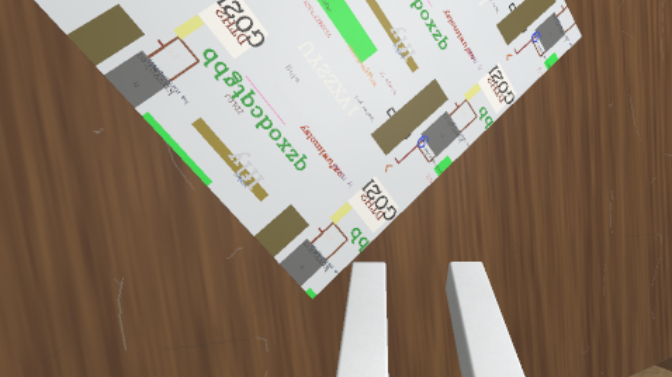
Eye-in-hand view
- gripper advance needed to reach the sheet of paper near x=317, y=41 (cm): 18
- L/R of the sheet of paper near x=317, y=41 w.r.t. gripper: left
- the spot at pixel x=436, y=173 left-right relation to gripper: right
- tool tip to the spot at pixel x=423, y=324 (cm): 19
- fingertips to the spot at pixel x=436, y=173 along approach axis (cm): 17
